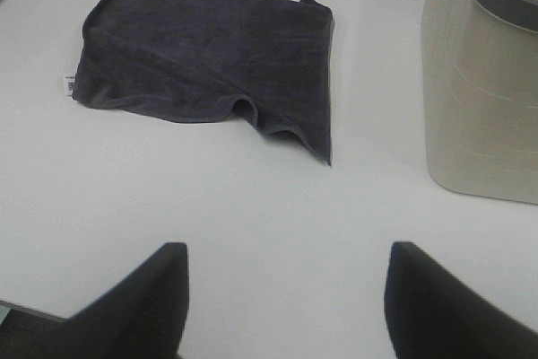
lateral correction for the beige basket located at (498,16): 14.4 centimetres right
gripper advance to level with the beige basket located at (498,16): 20.8 centimetres
